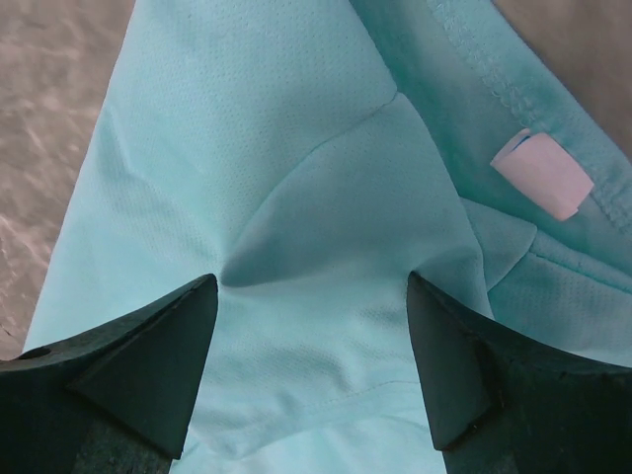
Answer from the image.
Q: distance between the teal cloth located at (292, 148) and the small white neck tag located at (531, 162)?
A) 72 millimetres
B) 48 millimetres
A)

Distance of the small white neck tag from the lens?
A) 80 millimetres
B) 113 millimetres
B)

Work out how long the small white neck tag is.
28 millimetres.

